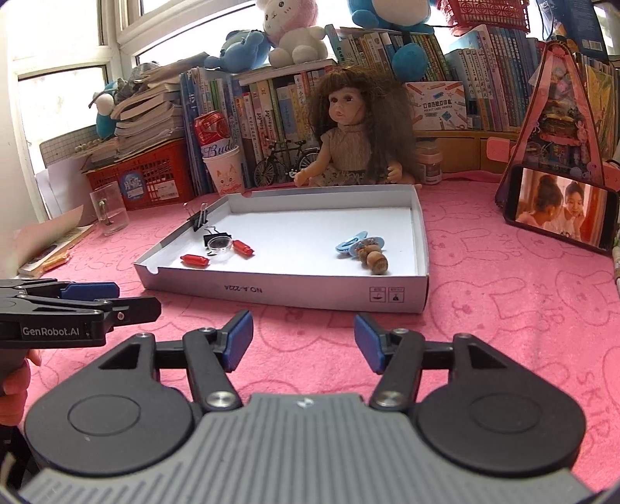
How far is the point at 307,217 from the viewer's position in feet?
1.350

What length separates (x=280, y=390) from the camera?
6.71 inches

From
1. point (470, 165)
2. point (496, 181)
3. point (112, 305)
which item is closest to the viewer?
point (112, 305)

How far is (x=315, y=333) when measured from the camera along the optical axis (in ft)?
0.695

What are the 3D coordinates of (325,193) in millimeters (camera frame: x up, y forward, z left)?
(80, 421, -27)

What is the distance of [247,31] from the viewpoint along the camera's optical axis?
552 millimetres

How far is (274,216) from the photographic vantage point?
17.15 inches

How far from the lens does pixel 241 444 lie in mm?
43

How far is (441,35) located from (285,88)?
390 mm

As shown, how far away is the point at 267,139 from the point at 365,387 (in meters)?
0.548

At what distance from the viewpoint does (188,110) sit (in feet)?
1.820

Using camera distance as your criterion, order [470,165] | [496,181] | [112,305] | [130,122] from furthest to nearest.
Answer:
[130,122], [470,165], [496,181], [112,305]

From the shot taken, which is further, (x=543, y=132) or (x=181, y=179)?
(x=181, y=179)

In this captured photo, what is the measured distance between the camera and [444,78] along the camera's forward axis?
473 millimetres

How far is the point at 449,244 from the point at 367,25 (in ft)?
1.570

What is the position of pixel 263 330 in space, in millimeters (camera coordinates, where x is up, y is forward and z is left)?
(-66, 220, 34)

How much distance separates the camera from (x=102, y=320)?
139 millimetres

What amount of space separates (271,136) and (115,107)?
0.475 metres

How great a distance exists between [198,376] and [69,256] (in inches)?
23.19

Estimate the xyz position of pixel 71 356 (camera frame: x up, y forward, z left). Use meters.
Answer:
(-0.110, 0.203, 0.238)

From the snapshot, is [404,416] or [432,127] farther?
[432,127]

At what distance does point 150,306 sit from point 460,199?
0.429 meters
